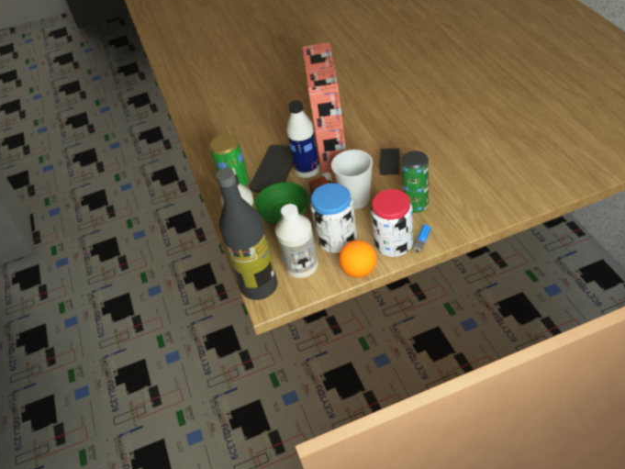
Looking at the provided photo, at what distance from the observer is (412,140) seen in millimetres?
1558

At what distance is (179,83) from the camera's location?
72.77 inches

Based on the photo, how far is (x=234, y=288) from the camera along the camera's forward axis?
227.5 centimetres

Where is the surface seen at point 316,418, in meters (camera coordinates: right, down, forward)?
(0.011, 0.530, 1.910)

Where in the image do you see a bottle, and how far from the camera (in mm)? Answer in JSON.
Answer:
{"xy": [296, 243], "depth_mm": 1249}

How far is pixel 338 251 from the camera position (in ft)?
4.416

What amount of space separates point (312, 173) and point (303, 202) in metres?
0.100

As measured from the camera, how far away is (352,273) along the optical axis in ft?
4.172

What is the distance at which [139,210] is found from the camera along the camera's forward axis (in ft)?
8.542

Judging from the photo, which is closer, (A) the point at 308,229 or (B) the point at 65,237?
(A) the point at 308,229

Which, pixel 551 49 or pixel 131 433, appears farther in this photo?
pixel 131 433

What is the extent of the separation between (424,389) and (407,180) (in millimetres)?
825

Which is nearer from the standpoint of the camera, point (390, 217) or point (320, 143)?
point (390, 217)

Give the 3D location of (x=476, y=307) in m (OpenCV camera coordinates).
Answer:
(0.517, 0.231, 2.093)

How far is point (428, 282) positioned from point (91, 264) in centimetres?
122.1

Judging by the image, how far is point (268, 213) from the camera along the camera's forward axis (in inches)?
57.08

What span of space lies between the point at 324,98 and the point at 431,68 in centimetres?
48.9

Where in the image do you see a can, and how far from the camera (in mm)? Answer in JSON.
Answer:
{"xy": [416, 179], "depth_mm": 1324}

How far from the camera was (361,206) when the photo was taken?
4.690 feet

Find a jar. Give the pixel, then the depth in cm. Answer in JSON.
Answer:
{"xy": [333, 217], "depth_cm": 127.5}

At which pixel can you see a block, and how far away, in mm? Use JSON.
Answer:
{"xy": [389, 161], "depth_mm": 1478}
